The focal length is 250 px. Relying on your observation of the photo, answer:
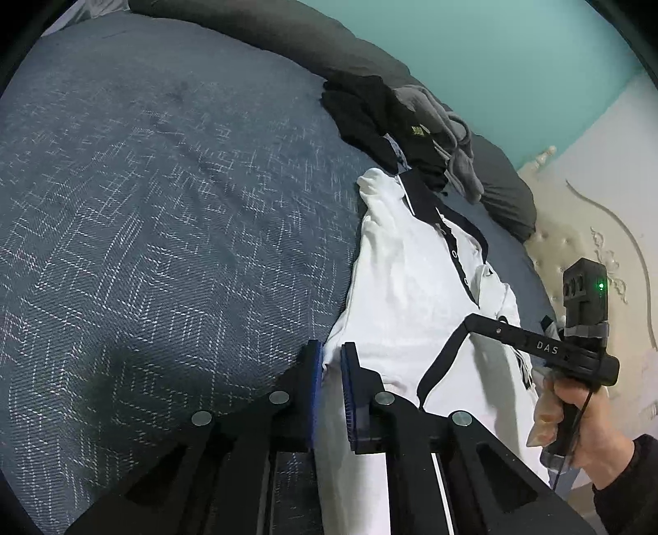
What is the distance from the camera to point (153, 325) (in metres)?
0.084

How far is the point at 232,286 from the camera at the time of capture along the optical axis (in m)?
0.116

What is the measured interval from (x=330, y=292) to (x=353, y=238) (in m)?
0.066

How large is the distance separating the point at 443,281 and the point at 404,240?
66 millimetres

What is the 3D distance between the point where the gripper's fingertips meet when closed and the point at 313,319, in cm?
1.7

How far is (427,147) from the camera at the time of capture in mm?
475

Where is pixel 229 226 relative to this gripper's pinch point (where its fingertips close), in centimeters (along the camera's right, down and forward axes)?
(-5.5, -6.4, 0.2)

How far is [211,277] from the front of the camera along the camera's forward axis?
112 millimetres

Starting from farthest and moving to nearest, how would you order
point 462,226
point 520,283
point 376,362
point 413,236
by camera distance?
point 520,283 → point 462,226 → point 413,236 → point 376,362

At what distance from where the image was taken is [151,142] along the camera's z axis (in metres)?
0.123

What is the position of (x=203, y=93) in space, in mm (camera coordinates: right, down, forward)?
(-131, -195, 188)

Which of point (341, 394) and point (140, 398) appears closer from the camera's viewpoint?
point (140, 398)

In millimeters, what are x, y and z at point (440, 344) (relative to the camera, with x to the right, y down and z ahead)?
(90, 52, 187)

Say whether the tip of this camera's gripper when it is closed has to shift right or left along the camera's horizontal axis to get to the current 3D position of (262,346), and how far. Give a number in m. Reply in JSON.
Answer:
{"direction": "left", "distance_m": 0.031}

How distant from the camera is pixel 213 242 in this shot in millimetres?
121

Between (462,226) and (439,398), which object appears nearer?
(439,398)

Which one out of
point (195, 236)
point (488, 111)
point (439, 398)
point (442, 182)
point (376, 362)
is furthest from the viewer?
point (488, 111)

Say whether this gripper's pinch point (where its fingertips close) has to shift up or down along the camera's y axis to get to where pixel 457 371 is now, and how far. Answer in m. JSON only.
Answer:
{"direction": "down", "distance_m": 0.046}

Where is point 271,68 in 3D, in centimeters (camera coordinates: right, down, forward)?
(-10.9, -40.0, 34.6)

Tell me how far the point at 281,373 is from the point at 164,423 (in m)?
0.058

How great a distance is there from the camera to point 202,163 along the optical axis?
0.142 metres

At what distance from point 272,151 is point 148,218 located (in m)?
0.132

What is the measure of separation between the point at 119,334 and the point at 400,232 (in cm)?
24.1

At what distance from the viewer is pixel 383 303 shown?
17.0 cm

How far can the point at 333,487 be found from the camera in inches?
3.59

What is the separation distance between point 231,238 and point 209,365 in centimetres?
6.8

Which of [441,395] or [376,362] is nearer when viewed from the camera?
[376,362]
